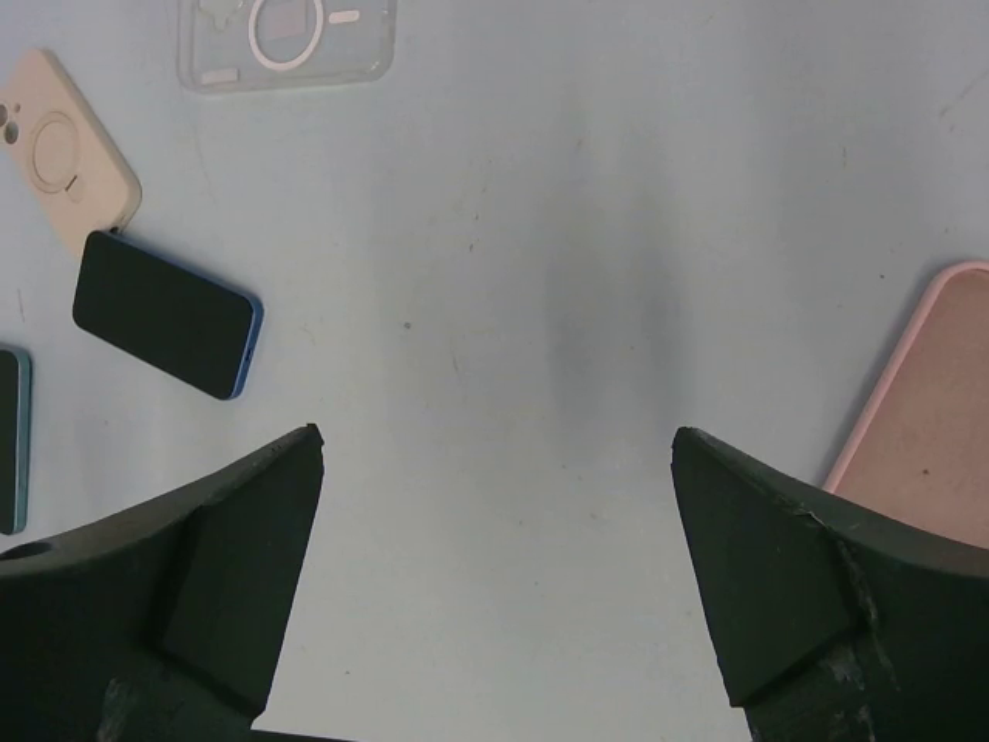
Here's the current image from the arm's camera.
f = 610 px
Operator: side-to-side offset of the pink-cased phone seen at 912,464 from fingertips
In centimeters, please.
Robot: 17.9 centimeters to the right
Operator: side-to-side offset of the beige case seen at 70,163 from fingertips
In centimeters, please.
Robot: 30.4 centimeters to the left
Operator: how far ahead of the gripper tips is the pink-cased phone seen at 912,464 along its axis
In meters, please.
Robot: Roughly 0.051 meters
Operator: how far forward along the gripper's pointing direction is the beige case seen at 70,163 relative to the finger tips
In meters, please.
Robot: Roughly 0.302 meters
